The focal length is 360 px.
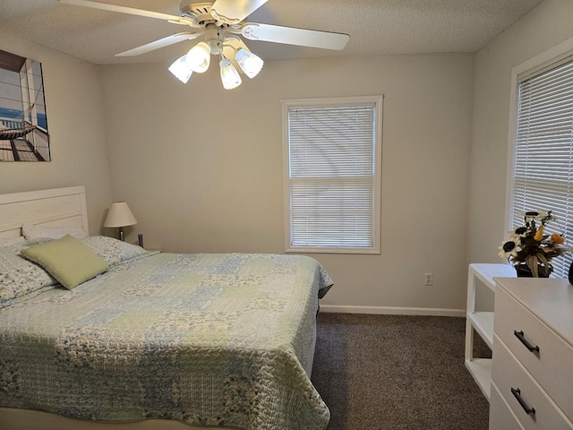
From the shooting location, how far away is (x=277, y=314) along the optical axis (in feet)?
5.92

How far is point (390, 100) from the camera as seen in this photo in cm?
333

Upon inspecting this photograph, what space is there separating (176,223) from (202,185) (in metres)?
0.49

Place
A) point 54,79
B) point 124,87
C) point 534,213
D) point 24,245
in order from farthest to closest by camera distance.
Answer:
point 124,87 → point 54,79 → point 24,245 → point 534,213

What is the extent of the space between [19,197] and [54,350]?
4.84 feet

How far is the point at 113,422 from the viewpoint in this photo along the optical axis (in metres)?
1.63

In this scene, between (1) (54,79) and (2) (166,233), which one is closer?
(1) (54,79)

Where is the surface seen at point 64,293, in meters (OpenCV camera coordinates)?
(-1.35, 0.48, 2.18)

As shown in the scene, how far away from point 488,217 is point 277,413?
241 centimetres

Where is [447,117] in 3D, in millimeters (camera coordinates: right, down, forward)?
(1476, -892, 3283)

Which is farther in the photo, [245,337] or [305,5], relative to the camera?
[305,5]

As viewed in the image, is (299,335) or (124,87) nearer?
(299,335)

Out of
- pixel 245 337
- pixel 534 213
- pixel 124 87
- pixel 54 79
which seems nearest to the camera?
pixel 245 337

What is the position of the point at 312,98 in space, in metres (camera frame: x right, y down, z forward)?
(0.25, -1.11, 3.40)

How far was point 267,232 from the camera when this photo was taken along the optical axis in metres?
3.64

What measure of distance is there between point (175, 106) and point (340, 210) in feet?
6.42

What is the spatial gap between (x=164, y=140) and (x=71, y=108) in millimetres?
835

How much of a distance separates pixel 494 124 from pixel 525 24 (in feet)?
2.36

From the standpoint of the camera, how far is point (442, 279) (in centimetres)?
348

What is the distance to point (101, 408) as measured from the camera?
1628 mm

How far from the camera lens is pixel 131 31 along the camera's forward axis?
2664 mm

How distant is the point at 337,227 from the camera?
3.59 m

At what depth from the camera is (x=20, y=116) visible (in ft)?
8.87
